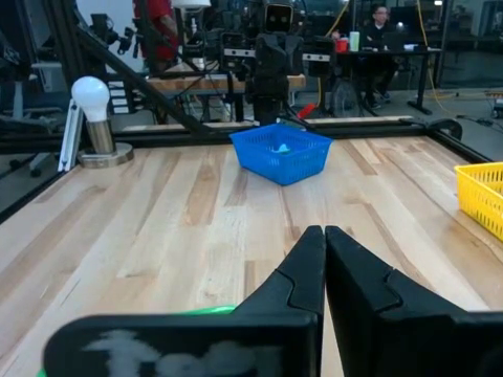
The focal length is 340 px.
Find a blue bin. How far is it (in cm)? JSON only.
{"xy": [284, 168], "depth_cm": 52.4}
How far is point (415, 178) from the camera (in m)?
0.561
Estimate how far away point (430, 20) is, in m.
4.086
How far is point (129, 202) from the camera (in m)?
0.491
